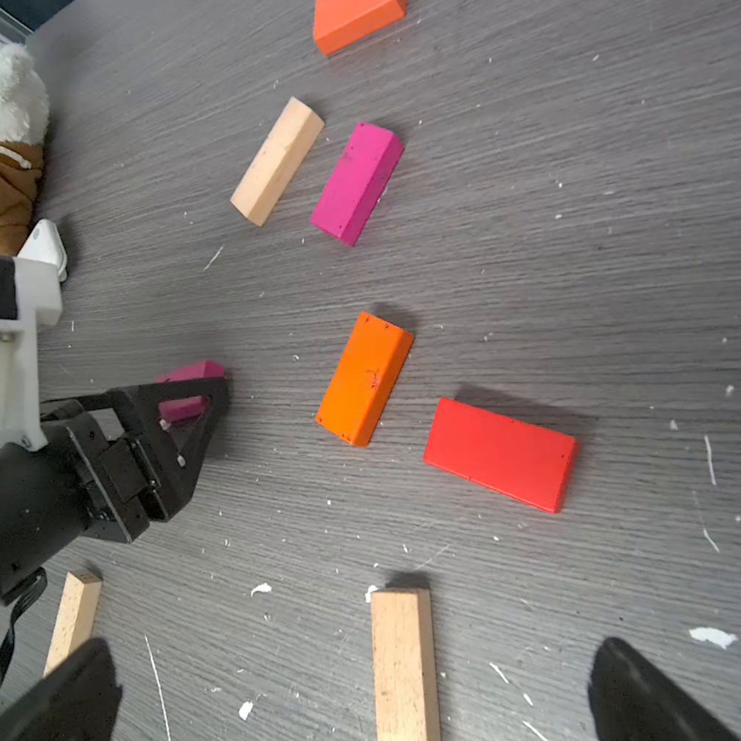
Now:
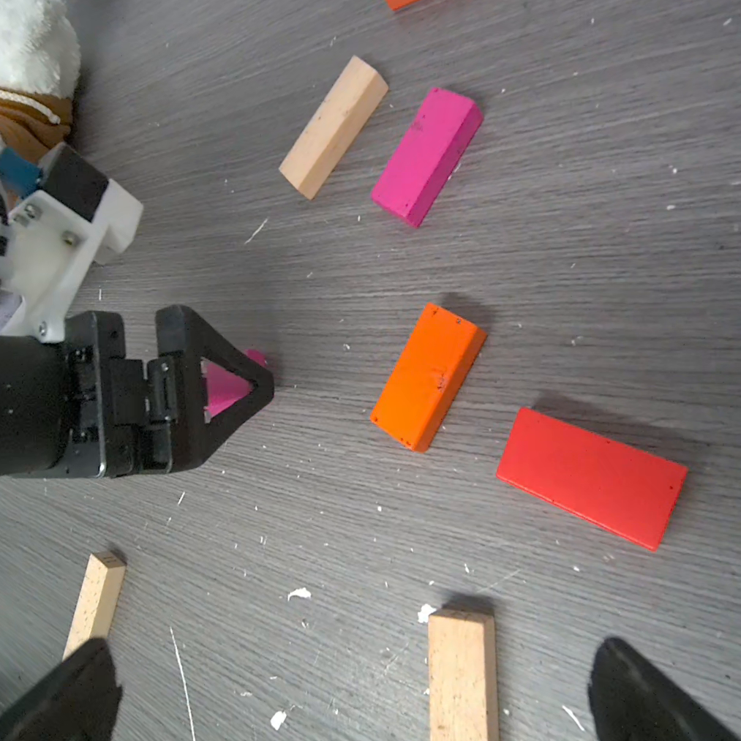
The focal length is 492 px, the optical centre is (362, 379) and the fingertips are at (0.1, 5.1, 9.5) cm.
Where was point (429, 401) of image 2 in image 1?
[365, 400]
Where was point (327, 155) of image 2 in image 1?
[272, 186]
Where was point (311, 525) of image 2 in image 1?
[270, 524]
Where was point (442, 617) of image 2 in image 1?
[382, 592]
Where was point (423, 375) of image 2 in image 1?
[359, 378]
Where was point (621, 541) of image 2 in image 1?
[531, 510]
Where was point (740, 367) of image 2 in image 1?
[618, 349]
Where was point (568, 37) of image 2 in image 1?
[471, 74]
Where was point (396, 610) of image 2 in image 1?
[346, 594]
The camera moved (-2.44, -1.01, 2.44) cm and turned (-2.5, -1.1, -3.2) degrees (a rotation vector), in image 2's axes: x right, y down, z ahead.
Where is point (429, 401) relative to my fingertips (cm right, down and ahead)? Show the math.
In image 1: (365, 400)
Lens distortion: small
With the camera's turn undone = (365, 400) rotated by (2.5, 1.1, 3.2) degrees = (374, 379)
Shift in x = 374 - 429 = -55 px
Pixels from centre = 374 - 362 = 12 px
Depth = (focal length × move right - pixels from centre × move ahead) / shift = (492 × (-2.44) - 12 × 2.44) / (-55) = (-1200.48 - 29.28) / (-55) = -1229.76 / (-55) = 22.4 cm
Right of the camera = (x - centre x) × depth / focal length = (429 - 362) × 22.4 / 492 = 3.1 cm
Down from the camera = (y - centre y) × depth / focal length = (401 - 379) × 22.4 / 492 = 1.0 cm
Offset = (right, down, depth) - fingertips = (3.1, 1.0, 22.4) - (0.1, 5.1, 9.5) = (3.0, -4.1, 12.9) cm
If I closed now, would that point be between the fingertips? no
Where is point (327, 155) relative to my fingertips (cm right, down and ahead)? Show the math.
In image 1: (272, 186)
Lens distortion: small
With the camera's turn undone = (272, 186) rotated by (2.5, 1.1, 3.2) degrees = (292, 157)
Shift in x = 292 - 327 = -35 px
Pixels from centre = 292 - 362 = -70 px
Depth = (focal length × move right - pixels from centre × move ahead) / shift = (492 × (-2.44) - (-70) × 2.44) / (-35) = (-1200.48 - (-170.8)) / (-35) = -1029.68 / (-35) = 29.4 cm
Right of the camera ≈ -2.1 cm
Down from the camera ≈ -12.5 cm
Offset = (right, down, depth) - fingertips = (-2.1, -12.5, 29.4) - (0.1, 5.1, 9.5) = (-2.2, -17.6, 19.9) cm
If I closed now, would that point be between the fingertips? no
